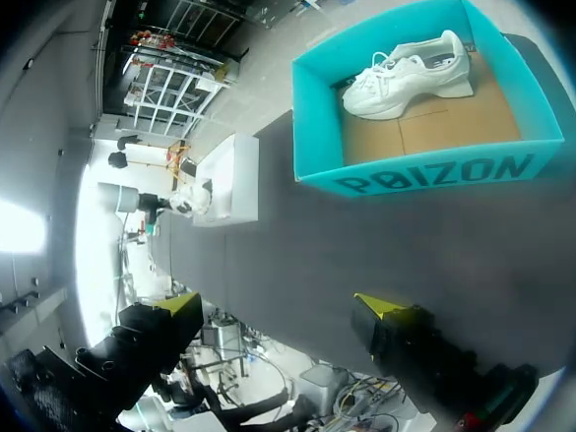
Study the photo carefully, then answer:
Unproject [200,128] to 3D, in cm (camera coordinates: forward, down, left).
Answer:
(380.3, -184.8, 181.4)

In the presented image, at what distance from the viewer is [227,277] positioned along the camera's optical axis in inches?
31.38

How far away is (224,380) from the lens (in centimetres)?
241.1

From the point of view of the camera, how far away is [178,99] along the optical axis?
3085 millimetres

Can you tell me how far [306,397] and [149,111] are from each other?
5.328 metres

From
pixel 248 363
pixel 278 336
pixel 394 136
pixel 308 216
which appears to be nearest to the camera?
pixel 394 136

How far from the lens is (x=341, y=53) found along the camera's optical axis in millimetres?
322

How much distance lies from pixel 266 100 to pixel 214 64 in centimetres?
159.2

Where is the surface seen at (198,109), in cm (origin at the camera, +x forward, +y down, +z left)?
(357.7, -219.5, 181.0)

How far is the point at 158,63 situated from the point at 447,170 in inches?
137.60

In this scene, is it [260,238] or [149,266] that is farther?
[149,266]

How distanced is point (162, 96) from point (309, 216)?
4.273 meters

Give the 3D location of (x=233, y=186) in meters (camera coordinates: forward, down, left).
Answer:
(0.613, -0.090, 0.164)

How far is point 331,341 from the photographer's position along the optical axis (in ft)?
1.377

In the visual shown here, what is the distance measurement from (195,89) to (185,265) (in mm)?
3599

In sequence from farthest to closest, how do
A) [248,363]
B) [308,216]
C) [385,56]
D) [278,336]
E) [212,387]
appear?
[212,387] > [248,363] > [278,336] > [308,216] > [385,56]

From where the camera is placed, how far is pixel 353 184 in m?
0.320

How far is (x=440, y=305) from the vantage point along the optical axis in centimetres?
26.2

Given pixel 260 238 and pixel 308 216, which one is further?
pixel 260 238

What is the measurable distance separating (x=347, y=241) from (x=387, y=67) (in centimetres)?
36.0

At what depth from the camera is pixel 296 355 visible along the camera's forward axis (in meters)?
1.465

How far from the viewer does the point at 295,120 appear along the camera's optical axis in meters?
0.333
